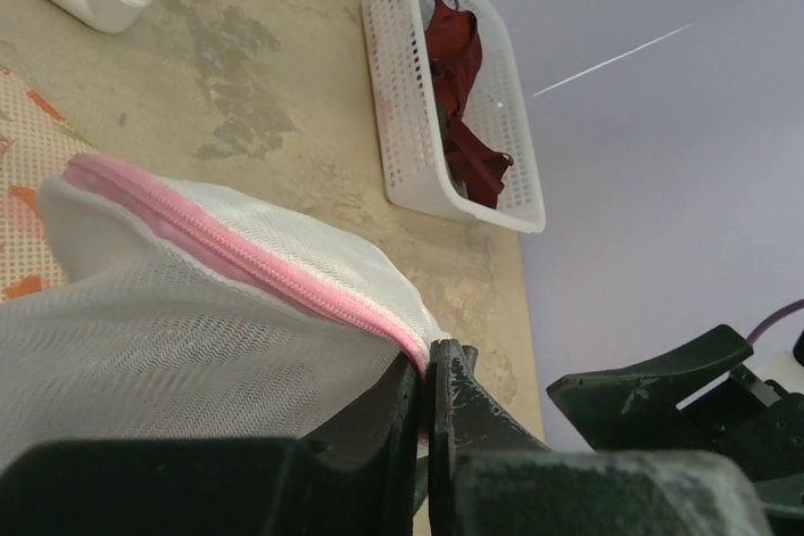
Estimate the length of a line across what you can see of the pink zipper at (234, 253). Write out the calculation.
Physical size ≈ 10.6 cm
Edges: (74, 158), (425, 366)
Size in pixels = √((425 - 74)² + (366 - 158)²) = 408 px
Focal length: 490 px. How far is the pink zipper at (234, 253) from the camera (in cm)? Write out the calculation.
Depth = focal length × physical size / size in pixels = 490 × 10.6 / 408 = 12.7 cm
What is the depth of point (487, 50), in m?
0.744
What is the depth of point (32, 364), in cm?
12.8
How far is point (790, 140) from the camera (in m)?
0.692
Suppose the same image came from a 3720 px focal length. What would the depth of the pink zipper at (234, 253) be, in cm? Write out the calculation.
Depth = focal length × physical size / size in pixels = 3720 × 10.6 / 408 = 96.6 cm
